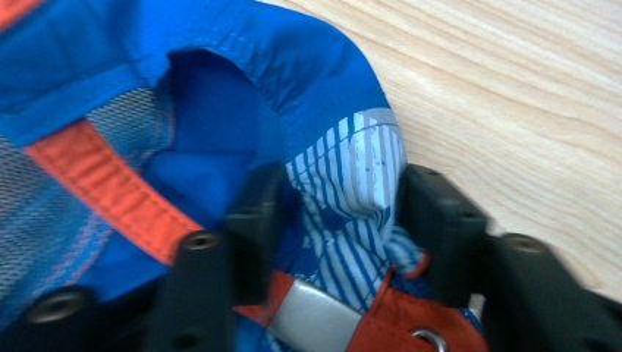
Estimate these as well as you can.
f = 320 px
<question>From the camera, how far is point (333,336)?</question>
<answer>About 74 millimeters.</answer>
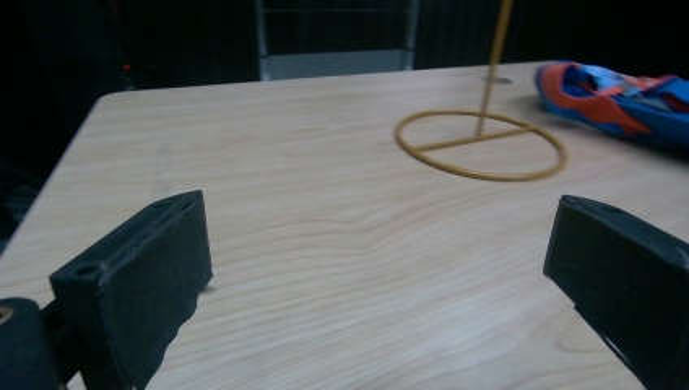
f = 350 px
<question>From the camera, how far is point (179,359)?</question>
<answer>About 149 millimeters.</answer>
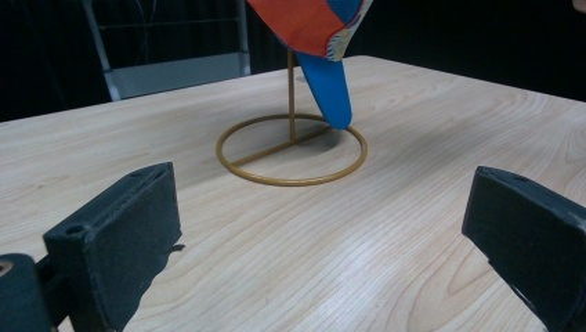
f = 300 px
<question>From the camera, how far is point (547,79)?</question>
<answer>About 1124 millimeters.</answer>
